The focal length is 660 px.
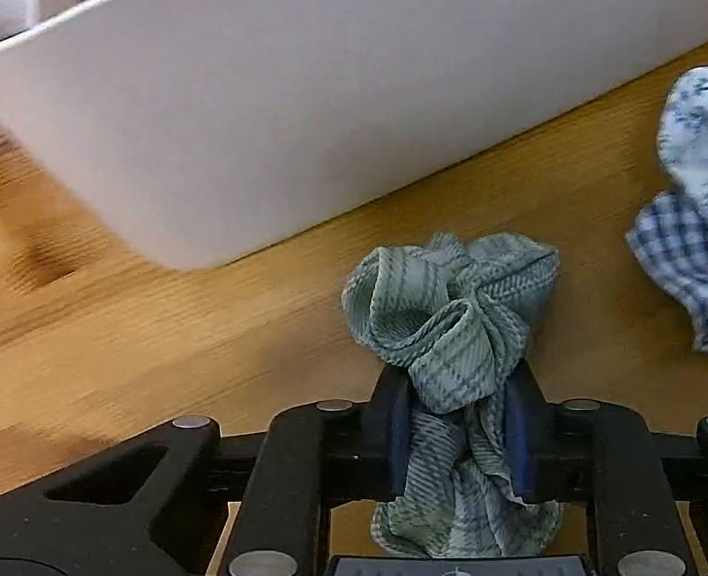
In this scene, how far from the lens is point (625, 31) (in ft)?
0.581

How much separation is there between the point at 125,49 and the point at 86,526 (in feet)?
0.294

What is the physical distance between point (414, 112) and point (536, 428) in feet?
0.330

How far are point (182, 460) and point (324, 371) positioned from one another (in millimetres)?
109

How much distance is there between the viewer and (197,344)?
209 mm

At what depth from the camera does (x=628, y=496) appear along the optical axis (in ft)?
0.237

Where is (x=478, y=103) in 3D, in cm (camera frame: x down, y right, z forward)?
(-5.3, 3.5, 18.0)

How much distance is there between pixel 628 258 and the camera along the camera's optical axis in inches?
7.37

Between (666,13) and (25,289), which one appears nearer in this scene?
(666,13)

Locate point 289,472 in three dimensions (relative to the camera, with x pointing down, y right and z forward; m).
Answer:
(0.024, -0.009, 0.084)

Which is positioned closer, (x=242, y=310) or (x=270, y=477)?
(x=270, y=477)

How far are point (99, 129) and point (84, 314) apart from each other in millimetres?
107

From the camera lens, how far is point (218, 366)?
0.204 metres

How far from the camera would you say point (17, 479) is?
20.4cm

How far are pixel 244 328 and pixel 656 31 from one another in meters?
0.164

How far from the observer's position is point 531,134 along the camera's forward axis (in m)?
0.212

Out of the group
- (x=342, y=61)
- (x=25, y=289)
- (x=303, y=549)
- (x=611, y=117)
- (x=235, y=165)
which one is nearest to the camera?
(x=303, y=549)

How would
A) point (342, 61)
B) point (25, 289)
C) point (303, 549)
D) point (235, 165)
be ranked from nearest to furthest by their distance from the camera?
point (303, 549)
point (342, 61)
point (235, 165)
point (25, 289)

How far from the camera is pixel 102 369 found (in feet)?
0.700

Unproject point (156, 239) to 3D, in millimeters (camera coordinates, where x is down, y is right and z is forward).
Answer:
(-13, -59, 189)

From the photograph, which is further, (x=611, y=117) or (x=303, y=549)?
(x=611, y=117)

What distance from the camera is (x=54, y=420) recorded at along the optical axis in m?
0.210

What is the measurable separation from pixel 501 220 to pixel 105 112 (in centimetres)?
12.4
